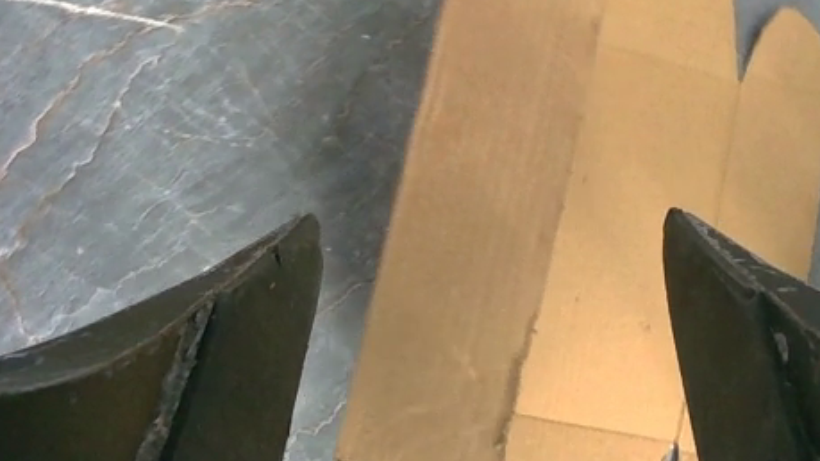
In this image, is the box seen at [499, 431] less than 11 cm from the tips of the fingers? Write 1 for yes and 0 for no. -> 1
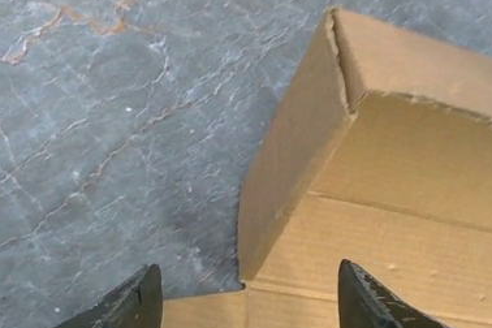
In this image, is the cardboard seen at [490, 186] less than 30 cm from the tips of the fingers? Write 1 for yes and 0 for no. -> 1
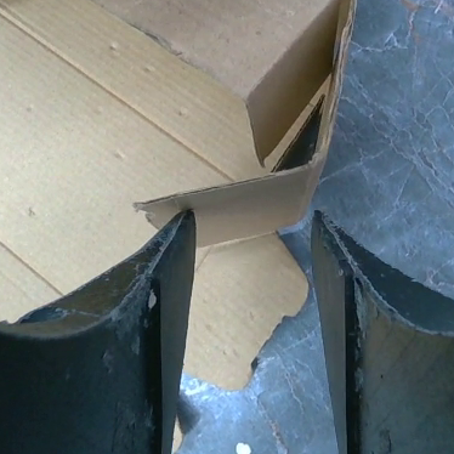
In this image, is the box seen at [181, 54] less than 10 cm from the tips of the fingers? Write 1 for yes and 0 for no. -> 1
